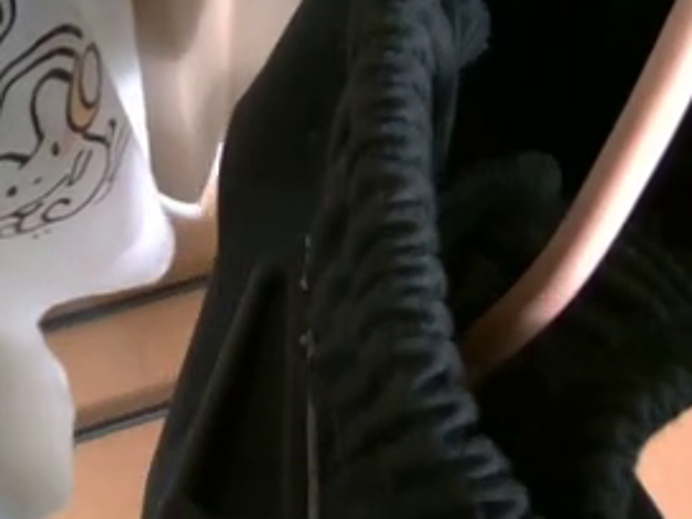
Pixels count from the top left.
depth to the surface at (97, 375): 1.21 m.
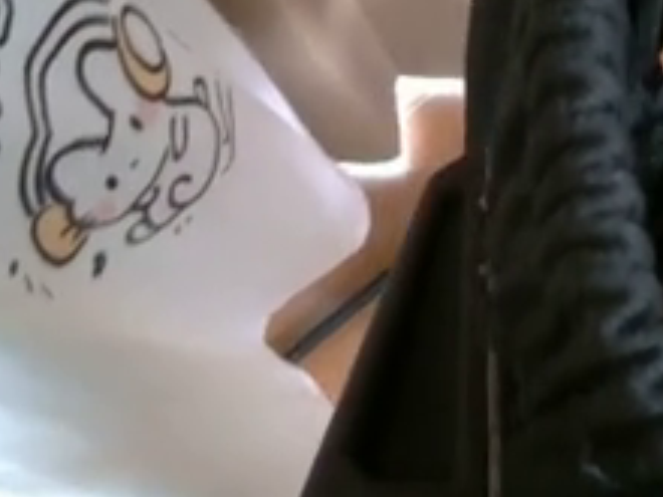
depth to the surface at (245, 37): 0.85 m.
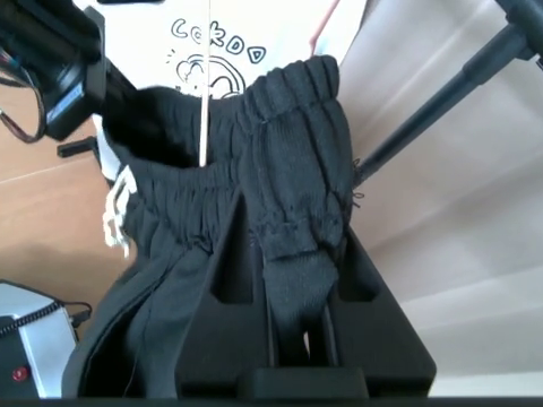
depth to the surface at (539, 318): 0.55 m.
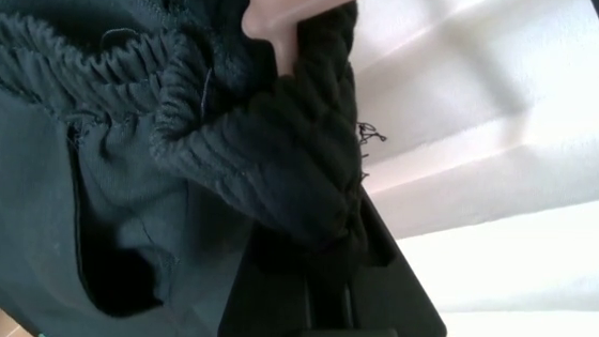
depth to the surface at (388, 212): 0.61 m.
